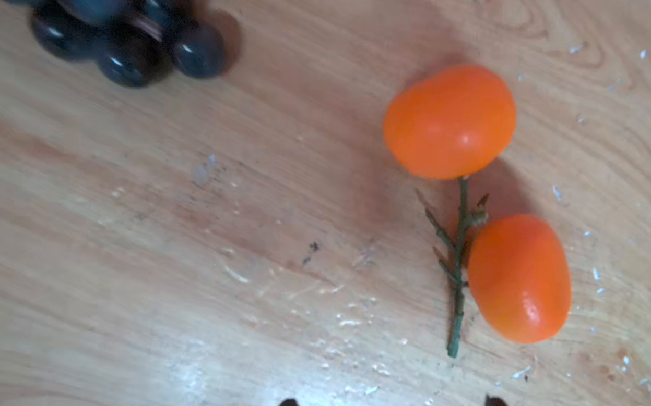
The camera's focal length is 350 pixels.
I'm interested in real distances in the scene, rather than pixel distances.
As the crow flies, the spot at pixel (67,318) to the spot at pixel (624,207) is 22.9 cm.
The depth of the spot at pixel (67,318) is 14.5 cm.
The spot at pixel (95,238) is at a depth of 14.5 cm.
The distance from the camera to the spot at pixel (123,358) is 14.5 cm.
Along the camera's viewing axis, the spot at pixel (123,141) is 14.4 cm out.
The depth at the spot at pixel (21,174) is 14.5 cm.
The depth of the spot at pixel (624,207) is 13.7 cm.
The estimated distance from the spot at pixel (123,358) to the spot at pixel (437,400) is 12.3 cm.
